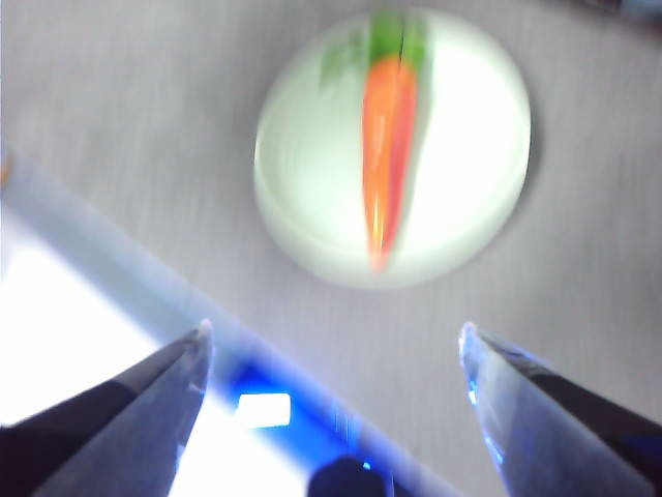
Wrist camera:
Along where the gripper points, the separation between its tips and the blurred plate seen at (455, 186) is 21 centimeters.
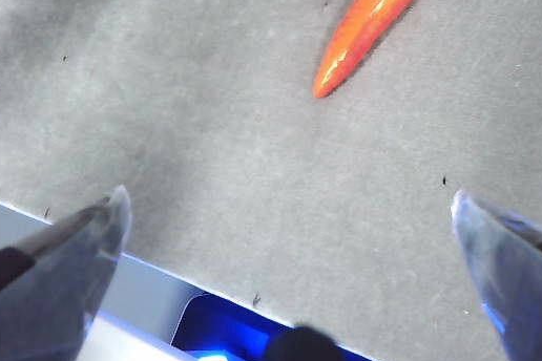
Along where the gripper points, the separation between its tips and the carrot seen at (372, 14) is 25 centimeters.
